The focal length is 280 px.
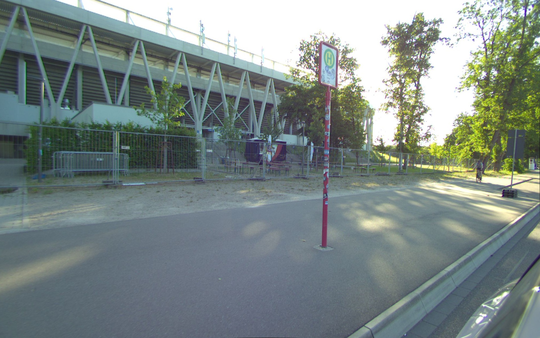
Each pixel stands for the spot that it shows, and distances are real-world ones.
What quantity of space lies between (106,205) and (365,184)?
1185 cm

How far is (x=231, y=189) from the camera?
10.4 metres

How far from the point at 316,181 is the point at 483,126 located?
110ft

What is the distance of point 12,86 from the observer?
167 feet

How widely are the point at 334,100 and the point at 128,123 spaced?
14097 mm

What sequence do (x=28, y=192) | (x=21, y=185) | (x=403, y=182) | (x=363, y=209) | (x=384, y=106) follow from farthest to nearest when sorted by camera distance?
(x=384, y=106) > (x=403, y=182) > (x=21, y=185) > (x=28, y=192) > (x=363, y=209)

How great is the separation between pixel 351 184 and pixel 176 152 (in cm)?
1084

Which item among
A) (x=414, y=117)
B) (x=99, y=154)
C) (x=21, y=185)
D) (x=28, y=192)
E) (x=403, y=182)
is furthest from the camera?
(x=414, y=117)

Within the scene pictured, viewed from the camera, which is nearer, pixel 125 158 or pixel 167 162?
pixel 125 158

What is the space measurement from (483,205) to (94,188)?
12.9m

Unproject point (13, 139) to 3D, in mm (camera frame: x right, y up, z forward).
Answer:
(-36614, 3621, 40462)

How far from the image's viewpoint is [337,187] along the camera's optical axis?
1276 centimetres

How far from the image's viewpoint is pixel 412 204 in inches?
348

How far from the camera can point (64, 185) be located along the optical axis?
9.79 m

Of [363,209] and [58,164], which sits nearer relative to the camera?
[363,209]

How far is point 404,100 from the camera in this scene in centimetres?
3373

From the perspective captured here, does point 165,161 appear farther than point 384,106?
No

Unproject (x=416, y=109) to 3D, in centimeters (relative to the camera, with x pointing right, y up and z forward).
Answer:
(2135, 766, 3956)

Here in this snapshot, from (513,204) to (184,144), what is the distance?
1644cm

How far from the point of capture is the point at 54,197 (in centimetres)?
758

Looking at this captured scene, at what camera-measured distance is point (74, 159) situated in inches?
509

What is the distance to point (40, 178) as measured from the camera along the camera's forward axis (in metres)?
11.9

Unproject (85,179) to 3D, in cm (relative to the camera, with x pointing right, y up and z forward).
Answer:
(-753, -56, 1160)
